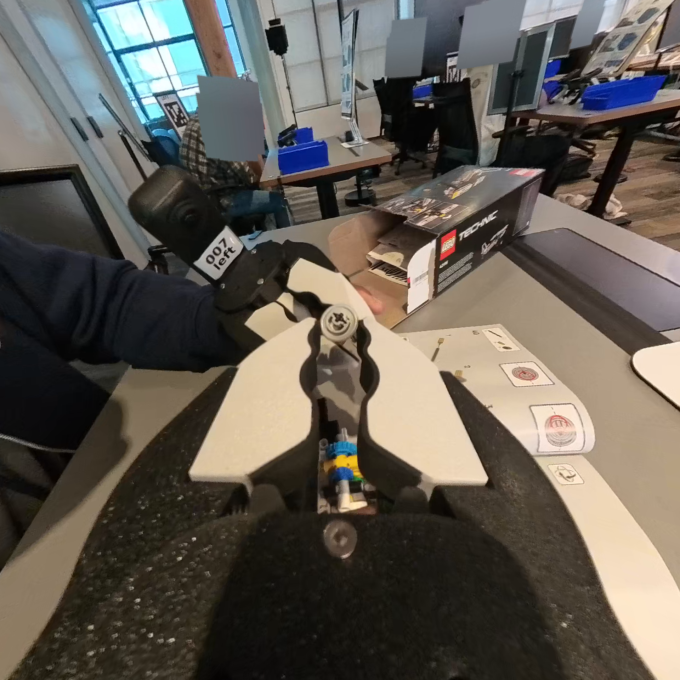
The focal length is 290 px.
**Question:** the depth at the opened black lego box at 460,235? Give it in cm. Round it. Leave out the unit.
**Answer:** 36

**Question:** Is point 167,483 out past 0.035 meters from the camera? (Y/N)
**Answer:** Y

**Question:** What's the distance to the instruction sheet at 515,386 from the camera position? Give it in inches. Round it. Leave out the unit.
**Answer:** 9

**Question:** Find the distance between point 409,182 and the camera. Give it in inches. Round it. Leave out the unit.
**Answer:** 144

